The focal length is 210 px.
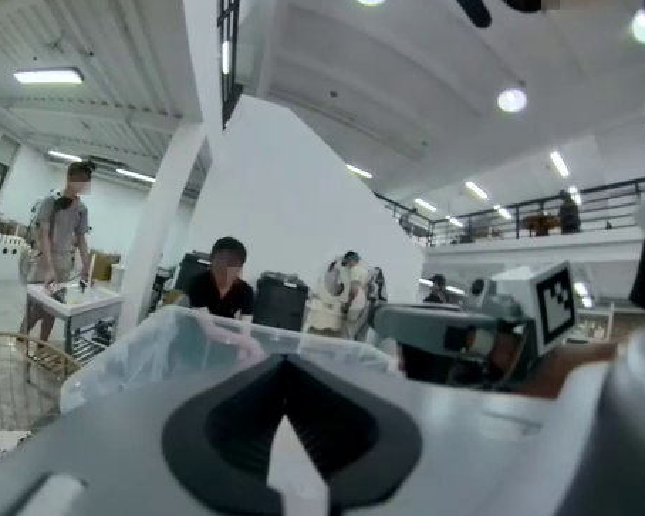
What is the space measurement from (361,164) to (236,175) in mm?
5926

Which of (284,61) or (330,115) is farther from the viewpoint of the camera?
(330,115)

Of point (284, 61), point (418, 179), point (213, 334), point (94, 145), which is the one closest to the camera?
point (213, 334)

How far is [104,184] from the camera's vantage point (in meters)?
3.39

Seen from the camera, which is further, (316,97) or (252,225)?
(316,97)

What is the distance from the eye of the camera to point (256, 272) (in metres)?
2.76

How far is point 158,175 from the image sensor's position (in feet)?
5.14

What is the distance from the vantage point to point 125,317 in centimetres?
139.3

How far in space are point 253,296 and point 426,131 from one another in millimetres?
6746

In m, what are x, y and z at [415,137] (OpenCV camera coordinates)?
(2.907, -3.552, 5.851)

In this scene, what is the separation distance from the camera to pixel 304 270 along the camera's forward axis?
3.08 meters

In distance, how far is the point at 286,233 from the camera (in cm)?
297.3

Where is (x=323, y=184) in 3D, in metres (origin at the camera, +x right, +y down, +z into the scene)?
(0.032, -1.155, 3.264)

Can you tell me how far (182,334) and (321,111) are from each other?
271.54 inches

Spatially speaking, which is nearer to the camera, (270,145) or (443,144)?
(270,145)

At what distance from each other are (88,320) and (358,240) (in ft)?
11.40

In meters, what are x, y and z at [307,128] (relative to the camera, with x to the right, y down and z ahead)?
(-0.183, -2.127, 3.196)

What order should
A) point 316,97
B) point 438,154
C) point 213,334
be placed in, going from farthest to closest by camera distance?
1. point 438,154
2. point 316,97
3. point 213,334

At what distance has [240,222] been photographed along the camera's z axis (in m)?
2.69

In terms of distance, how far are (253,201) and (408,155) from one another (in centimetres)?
606.2

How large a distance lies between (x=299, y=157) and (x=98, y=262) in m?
4.79

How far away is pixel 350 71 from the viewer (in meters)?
4.25

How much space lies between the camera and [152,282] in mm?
1652
